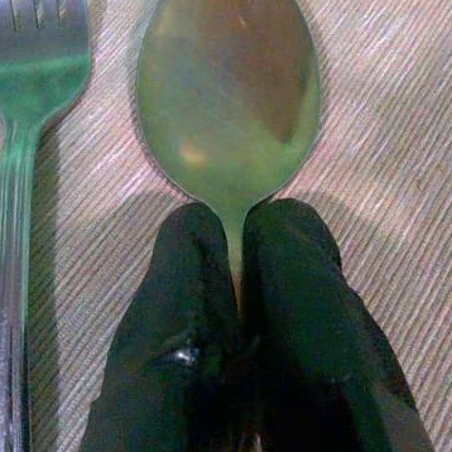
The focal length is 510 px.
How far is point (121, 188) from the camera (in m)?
0.11
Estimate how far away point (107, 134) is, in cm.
11.7
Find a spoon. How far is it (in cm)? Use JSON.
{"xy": [229, 76], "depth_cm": 10.9}
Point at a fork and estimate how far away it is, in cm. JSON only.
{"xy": [19, 138], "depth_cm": 11.1}
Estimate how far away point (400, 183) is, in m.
0.11
